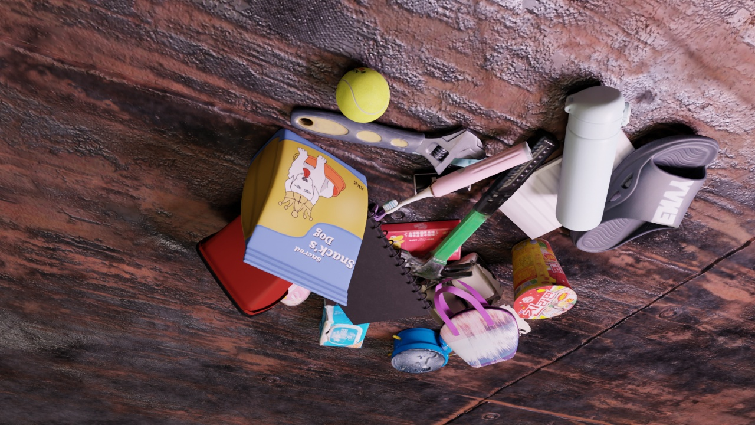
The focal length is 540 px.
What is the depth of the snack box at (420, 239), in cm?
91.5
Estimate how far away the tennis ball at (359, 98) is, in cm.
65.7
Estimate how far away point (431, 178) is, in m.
0.783
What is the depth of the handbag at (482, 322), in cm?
92.6
